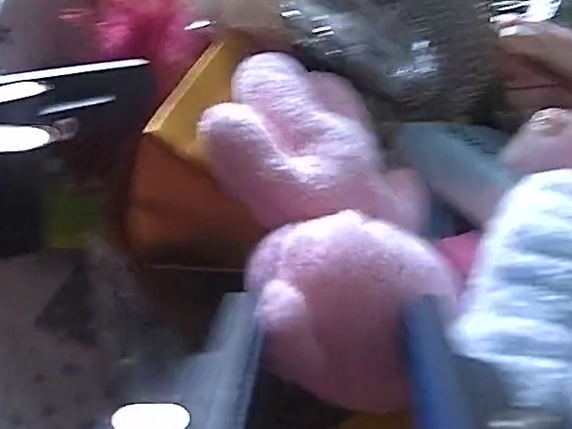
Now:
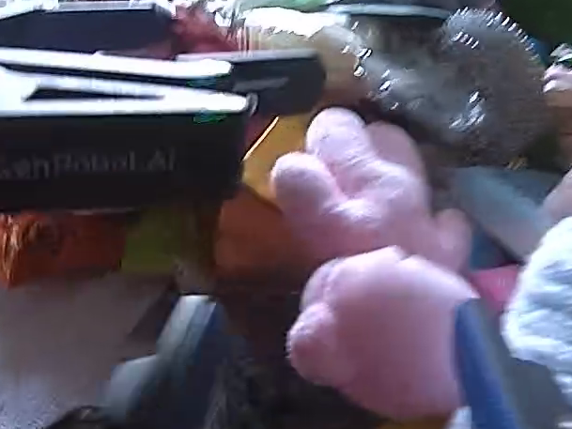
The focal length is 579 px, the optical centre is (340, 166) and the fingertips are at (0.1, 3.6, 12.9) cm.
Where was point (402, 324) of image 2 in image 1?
[372, 300]
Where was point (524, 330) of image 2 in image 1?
[496, 310]
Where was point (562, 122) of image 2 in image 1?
[512, 75]
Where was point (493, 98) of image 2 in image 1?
[442, 44]
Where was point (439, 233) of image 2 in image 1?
[395, 194]
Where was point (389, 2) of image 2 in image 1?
out of view
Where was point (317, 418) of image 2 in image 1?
[263, 413]
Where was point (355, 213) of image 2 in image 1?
[303, 172]
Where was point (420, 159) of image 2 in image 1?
[366, 111]
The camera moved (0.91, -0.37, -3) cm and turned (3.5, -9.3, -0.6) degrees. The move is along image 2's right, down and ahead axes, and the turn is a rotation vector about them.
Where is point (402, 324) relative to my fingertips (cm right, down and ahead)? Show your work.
Same point in image 1: (372, 300)
Lens distortion: small
Without the rotation = (372, 300) rotated by (-3.5, 9.3, 0.6) degrees = (468, 342)
Shift in x = 468 - 402 = 66 px
Pixels from centre = 468 - 340 = 128 px
Depth = (focal length × move right - pixels from centre × move ahead) / shift = (579 × 0.91 - 128 × (-3)) / 66 = (526.89 - (-384)) / 66 = 910.89 / 66 = 13.8 cm
Right of the camera = (x - centre x) × depth / focal length = (402 - 340) × 13.8 / 579 = 1.5 cm
Down from the camera = (y - centre y) × depth / focal length = (324 - 166) × 13.8 / 579 = 3.8 cm
Offset = (right, down, depth) - fingertips = (1.5, 3.8, 13.8) - (0.1, 3.6, 12.9) = (1.4, 0.2, 0.9) cm
Would closing now pinch that exact spot? maybe
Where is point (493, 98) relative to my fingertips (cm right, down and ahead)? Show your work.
Same point in image 1: (442, 44)
Lens distortion: small
Without the rotation = (442, 44) rotated by (-3.5, 9.3, 0.6) degrees = (542, 78)
Shift in x = 542 - 493 = 49 px
Pixels from centre = 542 - 340 = 202 px
Depth = (focal length × move right - pixels from centre × move ahead) / shift = (579 × 0.91 - 202 × (-3)) / 49 = (526.89 - (-606)) / 49 = 1132.89 / 49 = 23.1 cm
Right of the camera ≈ 6.3 cm
Down from the camera ≈ -2.8 cm
Offset = (right, down, depth) - fingertips = (6.3, -2.8, 23.1) - (0.1, 3.6, 12.9) = (6.2, -6.4, 10.2) cm
Would closing now pinch that exact spot? no
